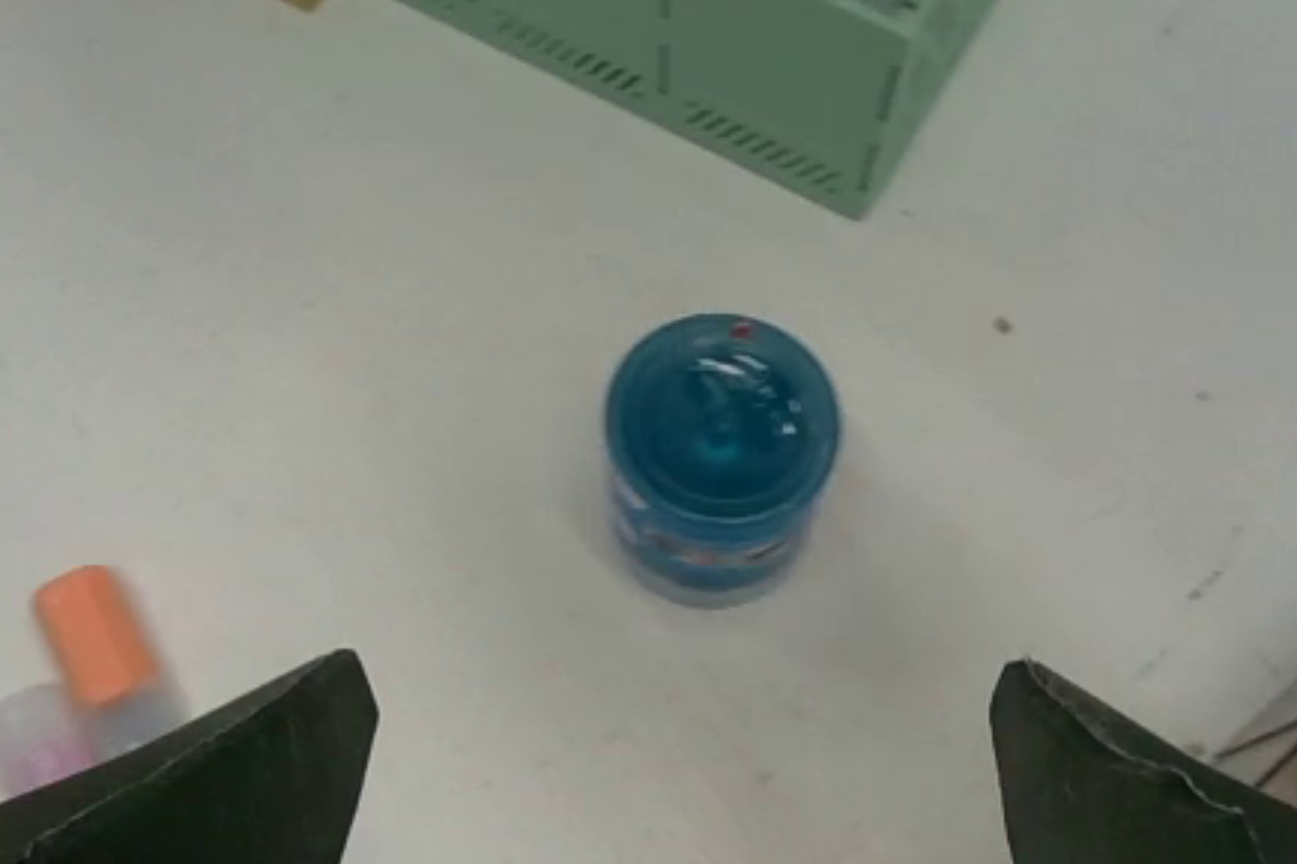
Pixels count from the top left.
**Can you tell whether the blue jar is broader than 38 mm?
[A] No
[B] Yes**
B

